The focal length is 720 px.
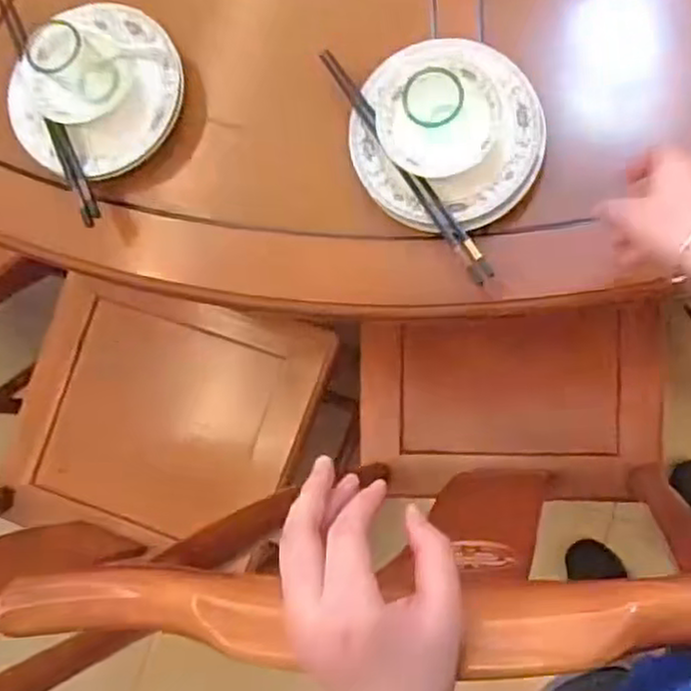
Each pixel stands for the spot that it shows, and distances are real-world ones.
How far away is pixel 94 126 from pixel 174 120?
0.075 metres

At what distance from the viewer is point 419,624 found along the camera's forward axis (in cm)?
35.6

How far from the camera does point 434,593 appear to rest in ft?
1.198

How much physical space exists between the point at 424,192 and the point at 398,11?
1.445 feet

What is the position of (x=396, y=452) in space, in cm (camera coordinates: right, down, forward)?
(8.1, 14.7, 97.8)

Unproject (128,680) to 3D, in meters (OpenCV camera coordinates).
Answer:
(-0.377, 0.628, 1.429)

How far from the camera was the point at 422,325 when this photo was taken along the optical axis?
0.984m

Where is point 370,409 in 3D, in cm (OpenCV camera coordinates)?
(4.7, 9.0, 99.2)

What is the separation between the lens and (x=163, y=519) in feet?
4.014

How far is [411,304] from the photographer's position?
985 mm

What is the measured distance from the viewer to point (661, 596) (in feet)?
1.228

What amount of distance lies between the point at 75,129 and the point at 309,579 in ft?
1.794

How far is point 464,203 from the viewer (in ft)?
2.118

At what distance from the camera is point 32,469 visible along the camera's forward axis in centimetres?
110.7

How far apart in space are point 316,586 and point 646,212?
1.013 feet

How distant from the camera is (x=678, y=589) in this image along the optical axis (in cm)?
37.3

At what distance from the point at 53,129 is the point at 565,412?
653 mm

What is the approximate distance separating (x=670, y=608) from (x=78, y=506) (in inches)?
37.25
